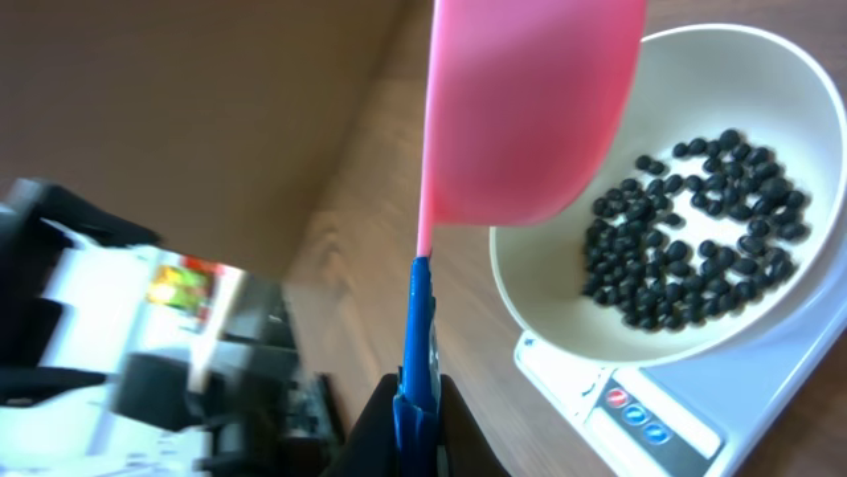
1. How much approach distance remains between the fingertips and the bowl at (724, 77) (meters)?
0.147 meters
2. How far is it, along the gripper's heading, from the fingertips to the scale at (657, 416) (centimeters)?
10.4 centimeters
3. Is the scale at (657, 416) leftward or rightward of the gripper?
right
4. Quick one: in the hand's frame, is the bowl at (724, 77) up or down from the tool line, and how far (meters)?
up 0.056 meters
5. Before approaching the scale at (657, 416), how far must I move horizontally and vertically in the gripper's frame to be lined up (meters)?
right 0.133 meters; down 0.119 meters
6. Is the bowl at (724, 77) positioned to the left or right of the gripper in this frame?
right
